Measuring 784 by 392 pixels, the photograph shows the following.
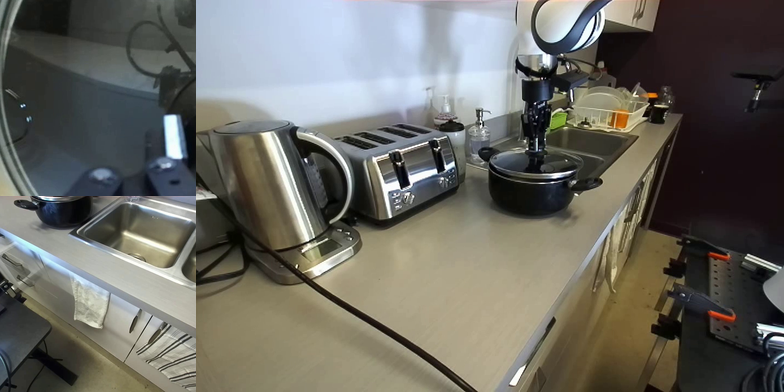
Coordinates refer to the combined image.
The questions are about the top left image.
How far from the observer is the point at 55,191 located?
240mm

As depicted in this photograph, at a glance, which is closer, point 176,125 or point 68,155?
point 176,125

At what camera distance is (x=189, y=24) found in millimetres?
208

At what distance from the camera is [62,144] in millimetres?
238

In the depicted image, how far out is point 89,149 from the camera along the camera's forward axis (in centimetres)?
23.6

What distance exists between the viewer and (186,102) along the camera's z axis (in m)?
0.17

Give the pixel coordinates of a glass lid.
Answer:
[116,78]

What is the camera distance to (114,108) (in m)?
0.23

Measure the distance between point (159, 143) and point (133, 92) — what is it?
7.2cm

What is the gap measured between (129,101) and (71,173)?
0.177 feet

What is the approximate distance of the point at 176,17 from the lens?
0.21 meters

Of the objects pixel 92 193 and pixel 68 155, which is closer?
pixel 92 193

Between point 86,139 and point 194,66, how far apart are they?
2.89 inches

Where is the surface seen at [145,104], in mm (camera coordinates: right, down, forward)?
(26, 4, 221)

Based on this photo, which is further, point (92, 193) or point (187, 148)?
point (187, 148)

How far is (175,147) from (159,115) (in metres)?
0.08

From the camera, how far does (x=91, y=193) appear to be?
0.11 m

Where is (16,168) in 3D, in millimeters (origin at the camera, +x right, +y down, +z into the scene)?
(-44, 39, 238)
